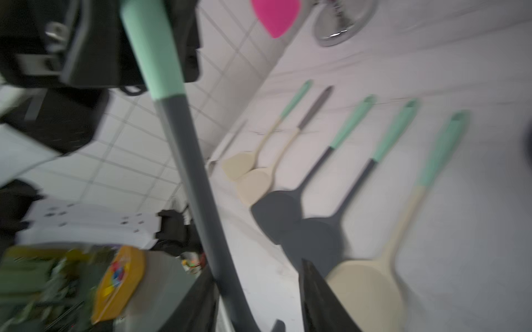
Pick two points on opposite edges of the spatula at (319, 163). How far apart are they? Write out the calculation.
Actual size ≈ 30.0 cm
Edges: (261, 229), (370, 108)
Apparent size = √((370 - 261)² + (229 - 108)²) = 163 px
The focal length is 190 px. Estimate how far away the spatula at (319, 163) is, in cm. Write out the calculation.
Depth = focal length × actual size / apparent size = 190 × 30.0 / 163 = 35.0 cm
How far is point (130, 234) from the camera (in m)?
0.373
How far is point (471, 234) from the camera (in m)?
0.216
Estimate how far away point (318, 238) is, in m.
0.314
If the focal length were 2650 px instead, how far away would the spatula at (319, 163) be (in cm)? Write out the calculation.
Depth = focal length × actual size / apparent size = 2650 × 30.0 / 163 = 487.7 cm
